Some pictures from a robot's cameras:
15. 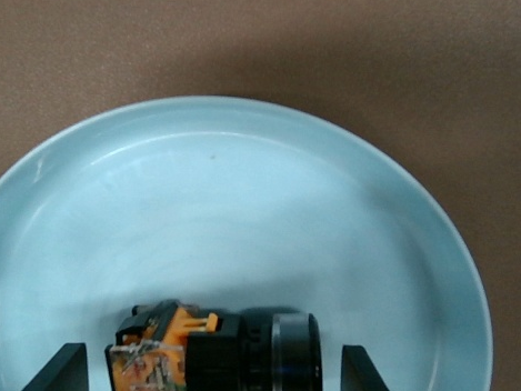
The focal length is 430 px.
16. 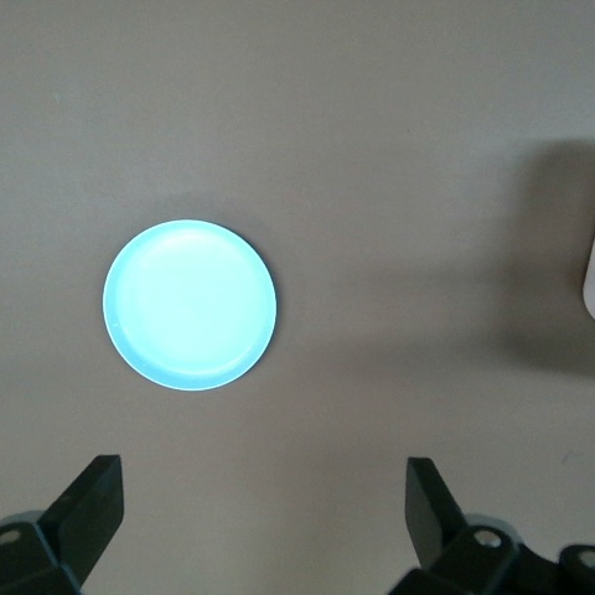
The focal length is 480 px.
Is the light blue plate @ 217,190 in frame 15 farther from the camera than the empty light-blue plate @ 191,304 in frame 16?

No

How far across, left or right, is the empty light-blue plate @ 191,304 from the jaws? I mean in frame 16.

4.1 inches to the left

